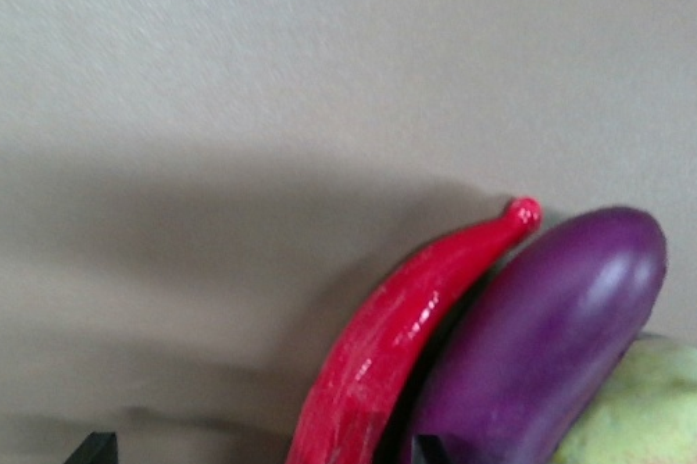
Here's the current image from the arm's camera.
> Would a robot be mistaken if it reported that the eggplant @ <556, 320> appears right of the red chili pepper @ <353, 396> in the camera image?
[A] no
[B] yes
[A]
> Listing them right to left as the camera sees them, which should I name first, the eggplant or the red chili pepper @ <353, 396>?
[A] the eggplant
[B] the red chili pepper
[A]
